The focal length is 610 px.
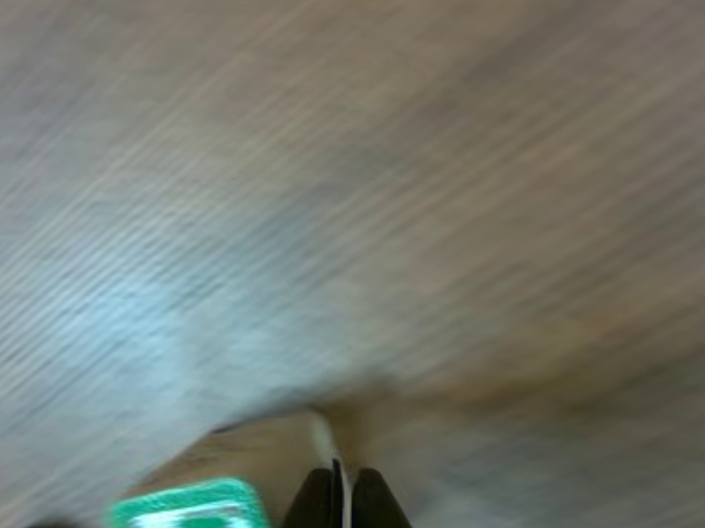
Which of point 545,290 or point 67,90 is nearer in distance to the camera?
point 545,290

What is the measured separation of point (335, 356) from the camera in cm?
11.4

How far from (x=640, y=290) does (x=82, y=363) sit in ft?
0.375

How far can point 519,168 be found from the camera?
0.100 metres

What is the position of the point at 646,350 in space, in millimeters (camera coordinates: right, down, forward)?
(48, 14, 97)

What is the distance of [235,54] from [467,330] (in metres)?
0.066

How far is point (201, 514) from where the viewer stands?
94 millimetres

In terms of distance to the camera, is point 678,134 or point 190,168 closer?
point 678,134

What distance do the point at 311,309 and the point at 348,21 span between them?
0.171 ft

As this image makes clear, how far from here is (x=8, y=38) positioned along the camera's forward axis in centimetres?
12.8

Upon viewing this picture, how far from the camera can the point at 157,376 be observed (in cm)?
12.8

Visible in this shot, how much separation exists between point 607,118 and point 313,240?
0.054 m

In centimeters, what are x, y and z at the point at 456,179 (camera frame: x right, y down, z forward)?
(1.8, -1.4, 10.3)

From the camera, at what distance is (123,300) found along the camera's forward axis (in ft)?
0.420

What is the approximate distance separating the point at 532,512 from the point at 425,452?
2.1 centimetres

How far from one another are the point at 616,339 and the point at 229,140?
7.7 centimetres

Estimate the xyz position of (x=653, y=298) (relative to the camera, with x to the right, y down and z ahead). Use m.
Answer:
(0.048, 0.006, 0.096)

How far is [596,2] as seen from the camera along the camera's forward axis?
0.306 ft

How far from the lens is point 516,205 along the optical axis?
0.101 metres

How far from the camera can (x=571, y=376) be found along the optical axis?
101mm
